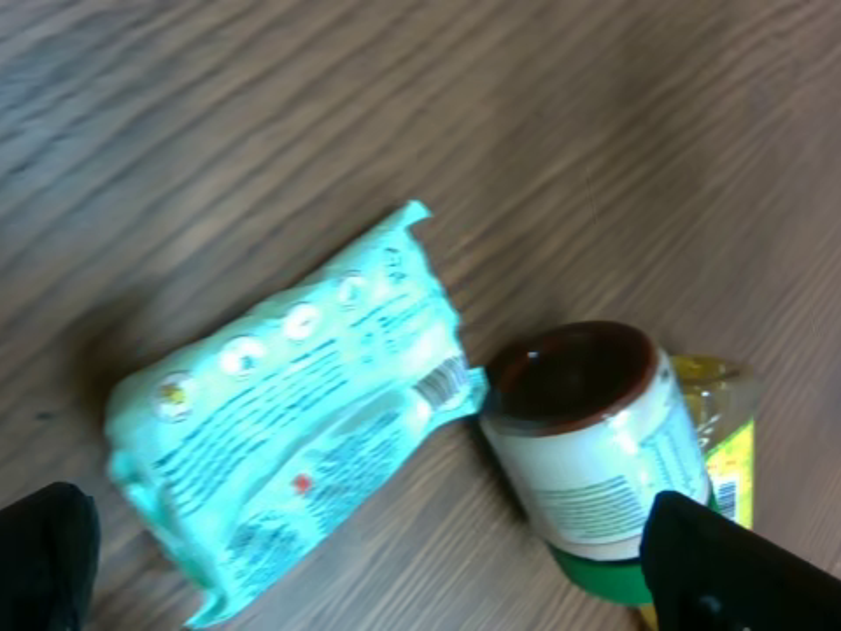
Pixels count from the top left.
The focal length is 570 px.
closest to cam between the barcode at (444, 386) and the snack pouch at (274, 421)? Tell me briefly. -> The snack pouch sits closer.
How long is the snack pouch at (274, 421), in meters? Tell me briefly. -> Roughly 0.112 m.
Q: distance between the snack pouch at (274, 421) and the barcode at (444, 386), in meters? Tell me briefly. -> 0.062 m
